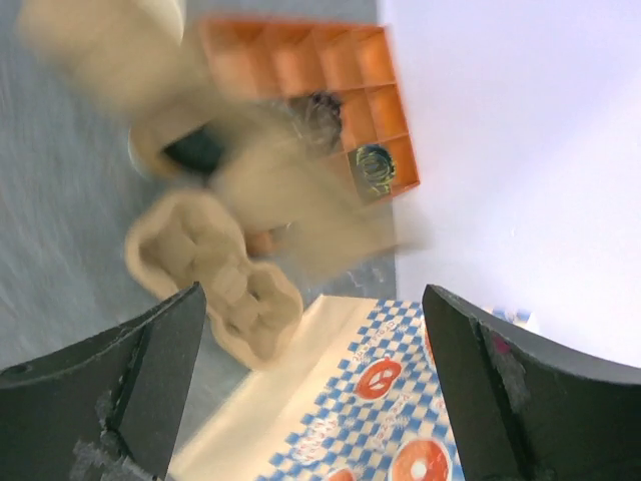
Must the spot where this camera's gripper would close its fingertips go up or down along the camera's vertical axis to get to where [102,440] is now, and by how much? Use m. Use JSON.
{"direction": "down", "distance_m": 0.020}

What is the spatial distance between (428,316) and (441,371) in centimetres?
2.1

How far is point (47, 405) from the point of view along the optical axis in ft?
0.21

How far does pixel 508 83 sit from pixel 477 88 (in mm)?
46

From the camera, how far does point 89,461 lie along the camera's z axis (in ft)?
0.24

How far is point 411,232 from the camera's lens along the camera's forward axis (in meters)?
0.70

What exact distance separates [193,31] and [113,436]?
42.5 centimetres

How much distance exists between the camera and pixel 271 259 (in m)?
0.50

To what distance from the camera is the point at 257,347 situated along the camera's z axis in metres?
0.44

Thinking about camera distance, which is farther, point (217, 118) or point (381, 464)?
point (381, 464)

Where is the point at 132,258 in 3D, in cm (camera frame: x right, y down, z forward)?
(-16.1, 1.4, 33.8)

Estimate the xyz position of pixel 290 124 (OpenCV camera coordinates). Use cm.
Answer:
(-3.3, -13.7, 46.0)

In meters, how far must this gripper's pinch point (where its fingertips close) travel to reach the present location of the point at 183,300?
0.05

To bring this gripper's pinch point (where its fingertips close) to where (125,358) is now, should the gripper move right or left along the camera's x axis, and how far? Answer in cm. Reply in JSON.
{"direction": "left", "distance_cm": 4.2}

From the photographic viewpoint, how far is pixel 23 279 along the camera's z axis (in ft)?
1.06

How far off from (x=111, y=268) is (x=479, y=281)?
51.5cm

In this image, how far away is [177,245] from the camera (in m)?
0.41

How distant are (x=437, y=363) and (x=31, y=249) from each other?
1.138ft

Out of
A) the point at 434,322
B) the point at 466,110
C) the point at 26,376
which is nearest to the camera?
the point at 26,376

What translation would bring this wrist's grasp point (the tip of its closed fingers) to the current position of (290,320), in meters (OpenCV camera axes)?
(-0.031, 0.072, 0.315)

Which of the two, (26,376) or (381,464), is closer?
(26,376)

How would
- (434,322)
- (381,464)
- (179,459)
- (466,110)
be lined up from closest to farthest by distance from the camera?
1. (434,322)
2. (381,464)
3. (179,459)
4. (466,110)

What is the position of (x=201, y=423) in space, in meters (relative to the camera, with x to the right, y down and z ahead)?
(-0.127, 0.199, 0.424)

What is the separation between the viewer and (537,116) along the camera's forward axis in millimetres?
542

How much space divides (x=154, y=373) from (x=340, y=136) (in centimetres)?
43.9

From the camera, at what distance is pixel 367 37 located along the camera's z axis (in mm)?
621

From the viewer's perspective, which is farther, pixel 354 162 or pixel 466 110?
pixel 466 110
